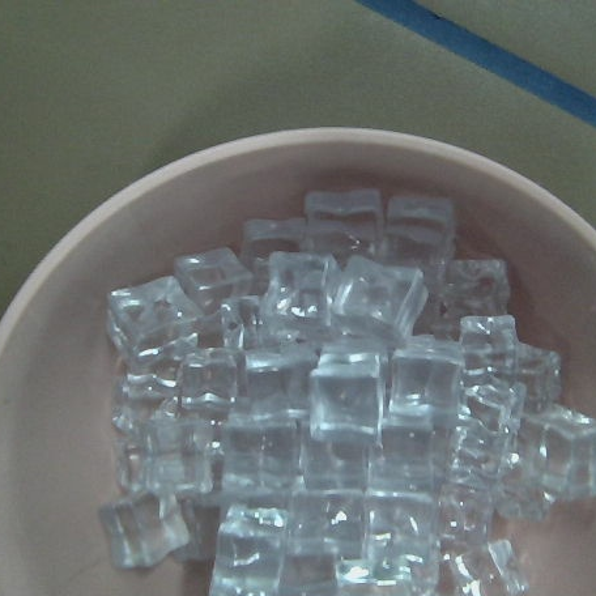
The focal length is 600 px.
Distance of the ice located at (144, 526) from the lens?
Looks like 21.7 cm.
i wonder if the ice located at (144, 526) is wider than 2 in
no
